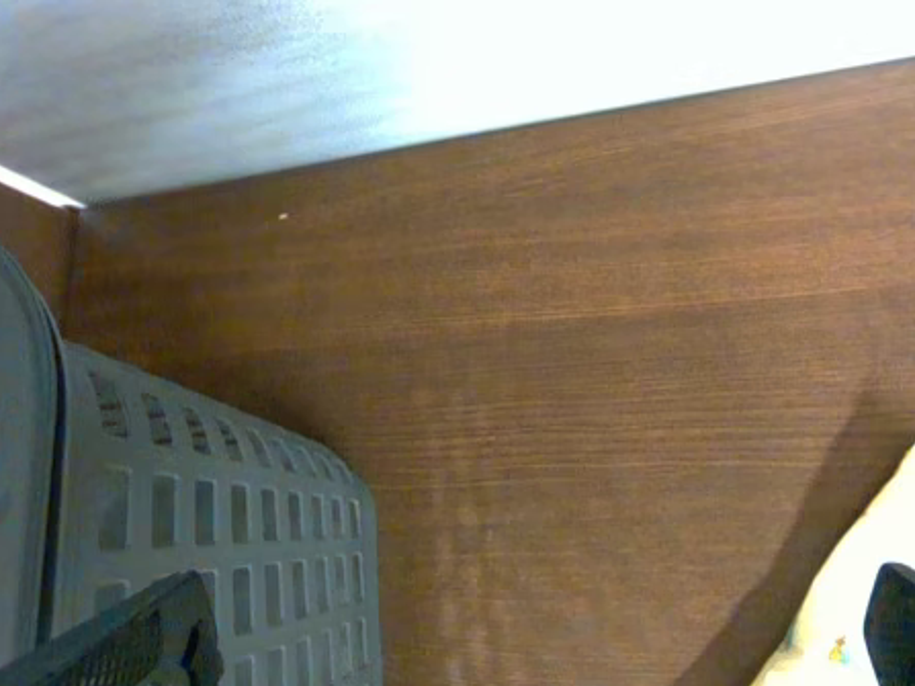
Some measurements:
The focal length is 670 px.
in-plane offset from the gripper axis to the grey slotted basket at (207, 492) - 15 cm to the left / 11 cm down
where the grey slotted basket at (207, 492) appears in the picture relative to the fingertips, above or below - above
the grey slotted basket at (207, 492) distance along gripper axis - 17 cm
